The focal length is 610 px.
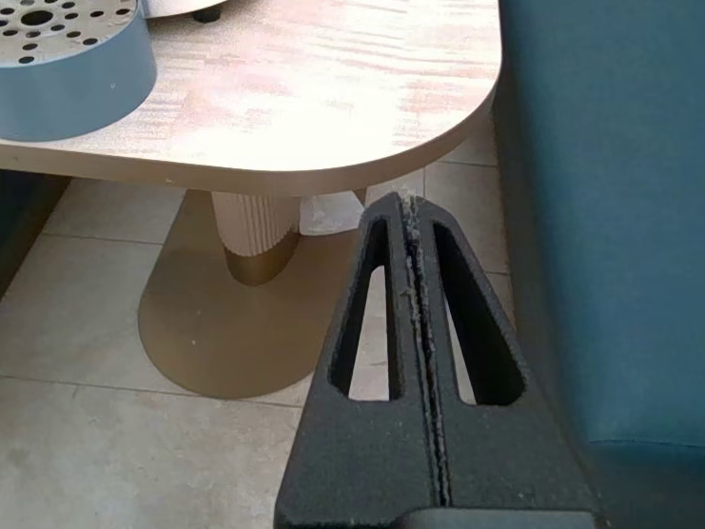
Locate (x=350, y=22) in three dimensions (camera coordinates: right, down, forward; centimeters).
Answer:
(-0.2, -17.4, 43.5)

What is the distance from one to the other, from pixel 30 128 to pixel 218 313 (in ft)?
2.765

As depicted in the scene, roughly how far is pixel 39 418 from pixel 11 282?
1.009ft

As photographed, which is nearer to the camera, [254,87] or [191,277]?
[254,87]

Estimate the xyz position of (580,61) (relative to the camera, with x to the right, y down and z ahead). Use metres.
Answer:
(0.353, -0.315, 0.941)

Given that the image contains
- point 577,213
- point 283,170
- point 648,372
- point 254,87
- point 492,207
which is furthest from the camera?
point 492,207

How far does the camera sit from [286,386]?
3.490ft

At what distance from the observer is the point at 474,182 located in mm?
1395

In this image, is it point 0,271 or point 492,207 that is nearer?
point 0,271

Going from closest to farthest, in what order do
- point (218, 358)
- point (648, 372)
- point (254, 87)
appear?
1. point (254, 87)
2. point (648, 372)
3. point (218, 358)

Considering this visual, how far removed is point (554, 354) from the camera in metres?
0.682

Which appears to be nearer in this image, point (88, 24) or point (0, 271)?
point (88, 24)

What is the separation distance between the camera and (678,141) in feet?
2.692

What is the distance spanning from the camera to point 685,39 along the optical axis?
975 millimetres

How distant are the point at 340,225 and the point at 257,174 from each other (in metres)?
0.942

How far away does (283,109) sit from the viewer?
1.217 ft

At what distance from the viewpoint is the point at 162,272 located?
3.983 feet

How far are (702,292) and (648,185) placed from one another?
0.560ft

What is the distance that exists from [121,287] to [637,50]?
39.29 inches

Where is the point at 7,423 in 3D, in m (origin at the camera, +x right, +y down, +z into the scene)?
(-0.566, 0.260, 1.003)

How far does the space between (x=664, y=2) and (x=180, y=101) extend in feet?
3.282

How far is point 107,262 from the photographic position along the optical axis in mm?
1215

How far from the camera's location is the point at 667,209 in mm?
742
